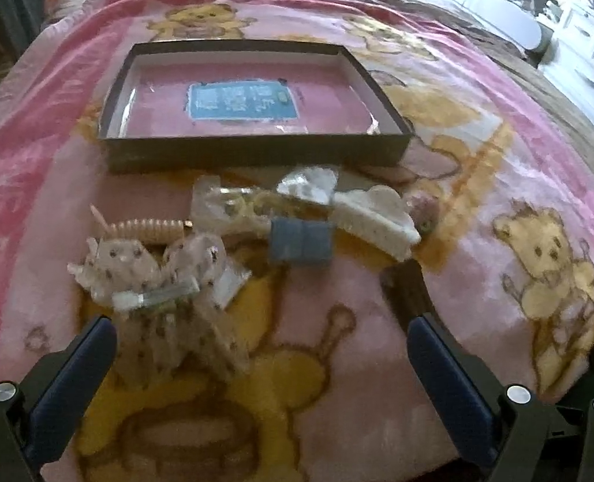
How far from the camera would you say the spot at pixel (187, 53) is? Roughly is fine.
16 in

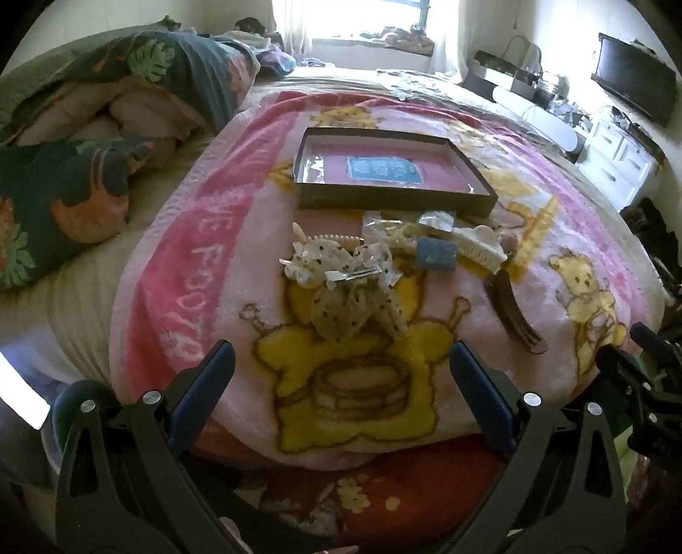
How far from the camera would you say the spot at pixel (319, 57) is? Roughly is fine.
82 in

